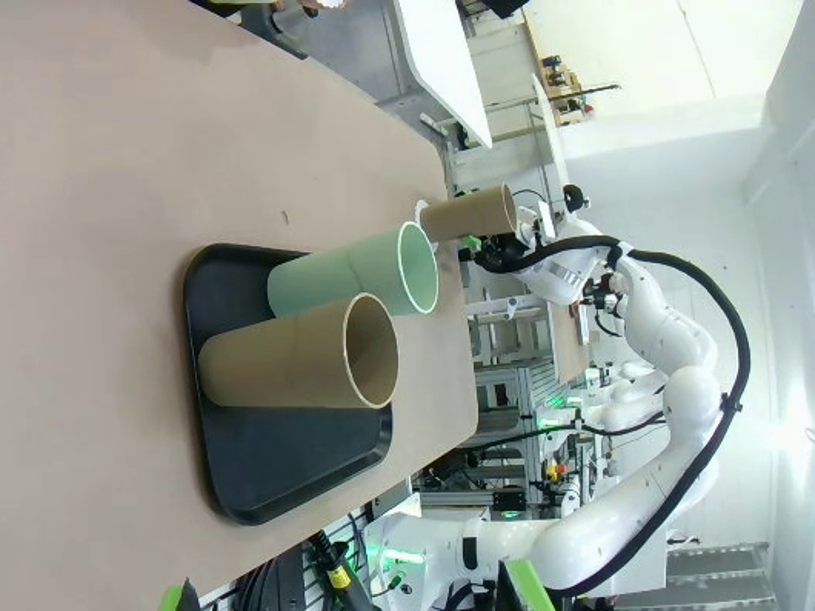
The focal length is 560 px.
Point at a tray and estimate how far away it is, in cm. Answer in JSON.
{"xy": [269, 457], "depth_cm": 54.8}
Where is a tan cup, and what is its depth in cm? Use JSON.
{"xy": [328, 354], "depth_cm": 38.7}
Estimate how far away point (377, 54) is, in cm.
315.8
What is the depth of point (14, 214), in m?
0.337
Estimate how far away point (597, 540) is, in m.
0.771
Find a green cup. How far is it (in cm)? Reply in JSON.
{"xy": [389, 265], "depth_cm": 47.7}
